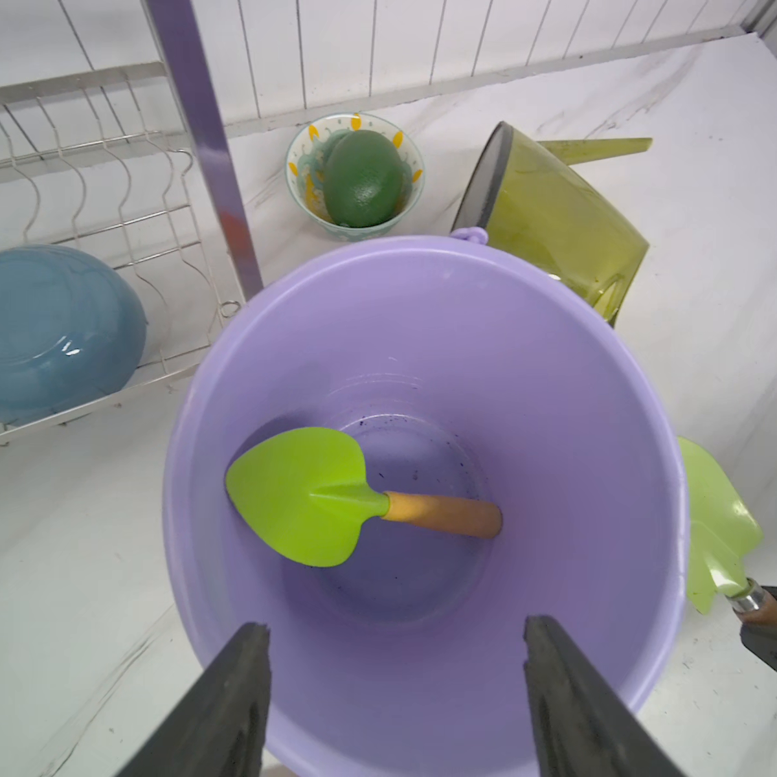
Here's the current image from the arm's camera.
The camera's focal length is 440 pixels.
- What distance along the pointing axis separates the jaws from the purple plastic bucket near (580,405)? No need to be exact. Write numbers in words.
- one hundred twenty-eight millimetres
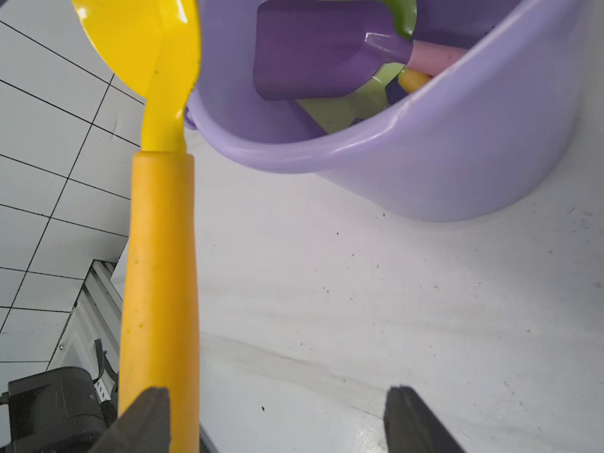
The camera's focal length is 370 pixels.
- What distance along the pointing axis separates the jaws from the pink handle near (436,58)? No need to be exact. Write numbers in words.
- one hundred eighty-seven millimetres
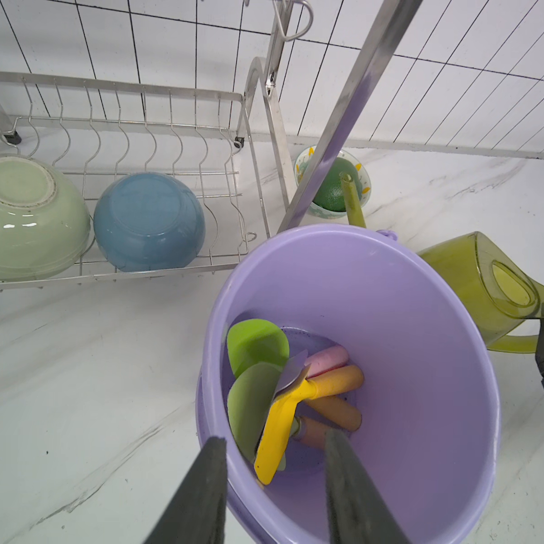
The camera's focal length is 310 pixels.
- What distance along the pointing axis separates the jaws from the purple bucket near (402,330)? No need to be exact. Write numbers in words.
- one hundred fourteen millimetres
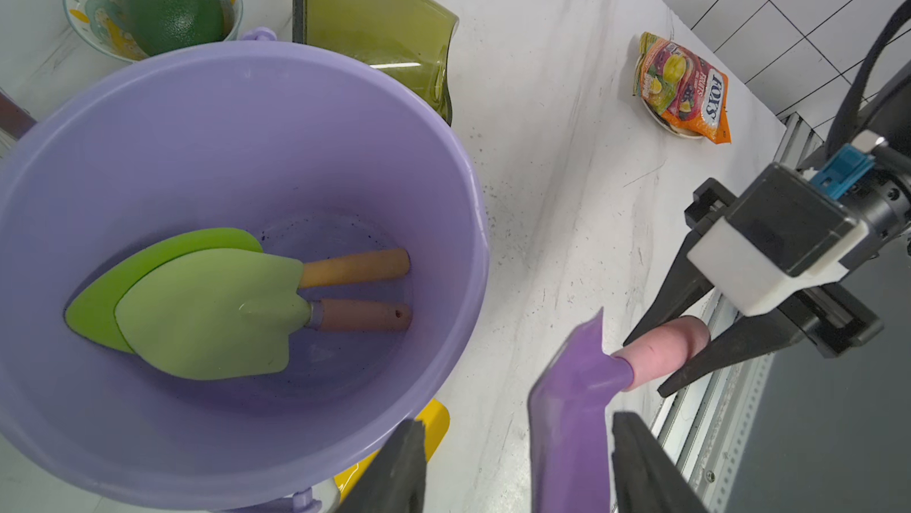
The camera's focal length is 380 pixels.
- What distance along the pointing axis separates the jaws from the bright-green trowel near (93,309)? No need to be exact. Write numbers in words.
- eighty-one millimetres
